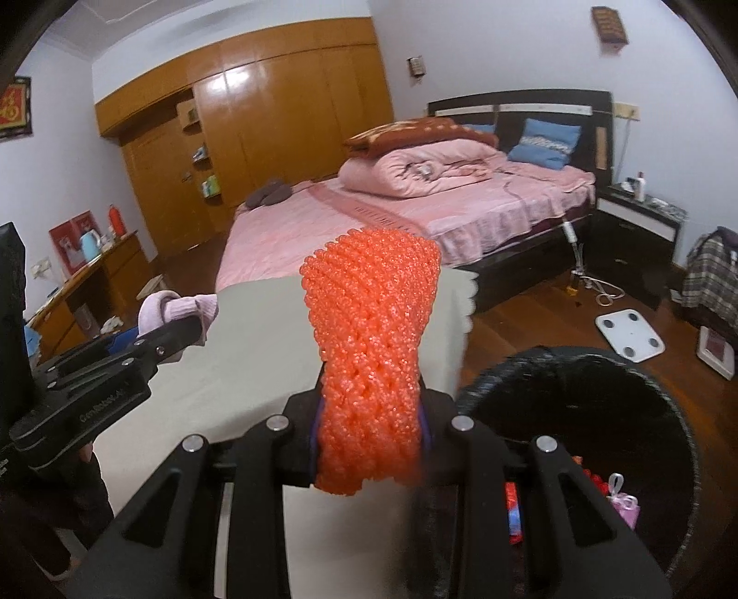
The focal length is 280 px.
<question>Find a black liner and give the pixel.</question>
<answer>[600, 369]</answer>
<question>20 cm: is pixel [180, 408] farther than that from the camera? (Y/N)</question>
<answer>Y</answer>
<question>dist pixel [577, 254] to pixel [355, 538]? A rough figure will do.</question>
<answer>~149 cm</answer>
